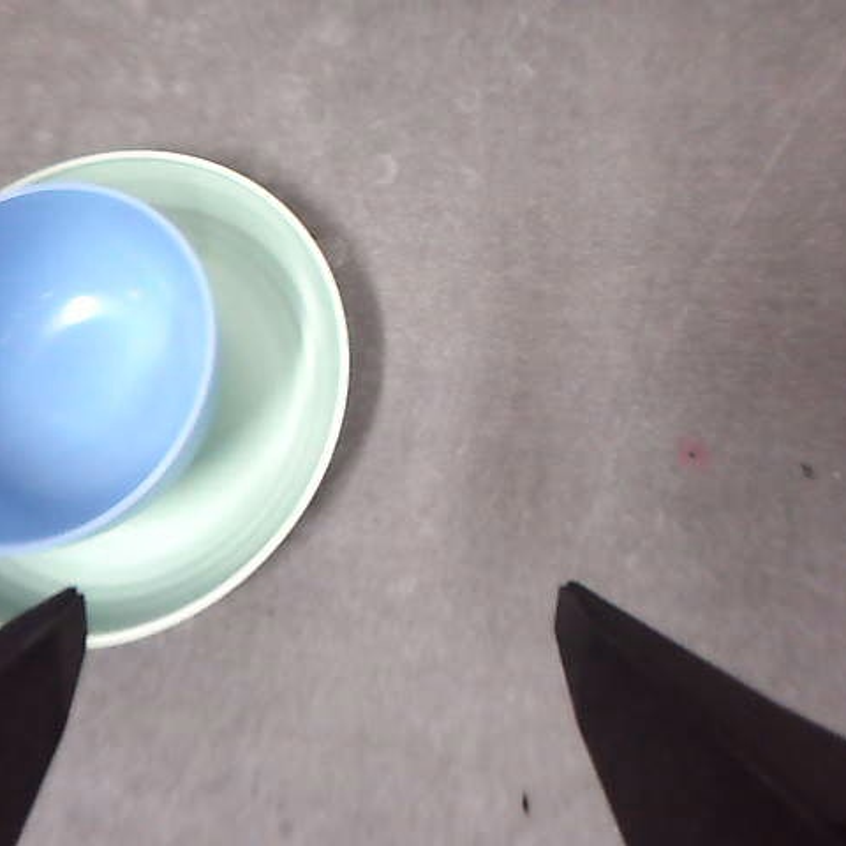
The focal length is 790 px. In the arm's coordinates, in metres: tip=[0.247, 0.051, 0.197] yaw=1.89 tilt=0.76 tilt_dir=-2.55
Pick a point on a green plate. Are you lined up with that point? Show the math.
Green plate: at (175, 556)
Spot straight below the gripper: (438, 671)
Offset right in the picture ≈ -0.097 m
Offset up in the picture ≈ 0.041 m
Picture right, in the arm's axes = (cos(yaw), sin(yaw)) = (cos(1.89), sin(1.89)) = (-0.314, 0.949)
Picture up, in the arm's axes = (-sin(yaw), cos(yaw)) = (-0.949, -0.314)
Move = offset right × picture right + offset up × picture up = -0.097 × (-0.314, 0.949) + 0.041 × (-0.949, -0.314) = (-0.008, -0.105) m
Goal = tip + move = (0.247, 0.051) + (-0.008, -0.105) = (0.239, -0.054) m
Distance to move = √((-0.008)² + (-0.105)²) = 0.105 m
Lined up (within 0.02 m)? 0.105 ≥ 0.02, so no
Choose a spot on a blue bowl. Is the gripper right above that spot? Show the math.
Blue bowl: at (30, 374)
Spot straight below the gripper: (438, 671)
Offset right in the picture ≈ -0.166 m
Offset up in the picture ≈ 0.119 m
Picture right, in the arm's axes = (cos(yaw), sin(yaw)) = (cos(1.89), sin(1.89)) = (-0.314, 0.949)
Picture up, in the arm's axes = (-sin(yaw), cos(yaw)) = (-0.949, -0.314)
Move = offset right × picture right + offset up × picture up = -0.166 × (-0.314, 0.949) + 0.119 × (-0.949, -0.314) = (-0.061, -0.195) m
Goal = tip + move = (0.247, 0.051) + (-0.061, -0.195) = (0.186, -0.144) m
Distance to move = √((-0.061)² + (-0.195)²) = 0.204 m
Lined up (within 0.02 m)? 0.204 ≥ 0.02, so no
